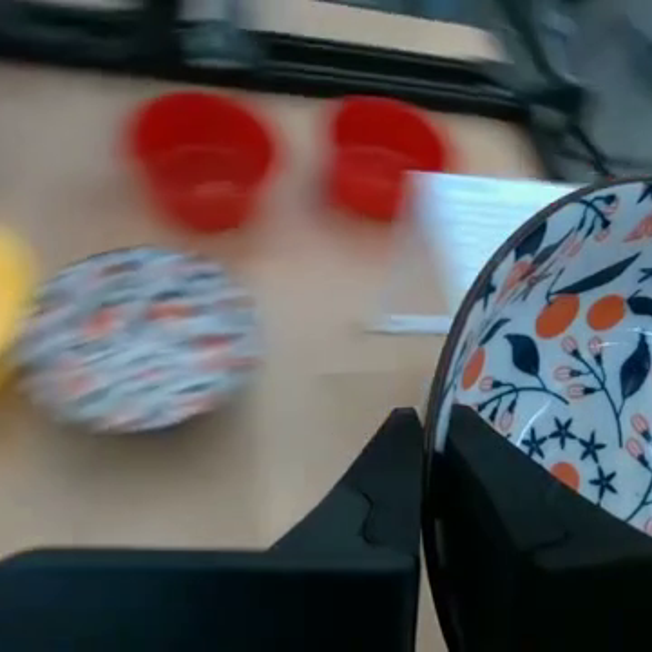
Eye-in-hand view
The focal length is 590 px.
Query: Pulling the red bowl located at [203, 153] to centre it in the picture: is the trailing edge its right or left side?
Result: Left.
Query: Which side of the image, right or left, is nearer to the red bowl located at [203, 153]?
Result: Left.
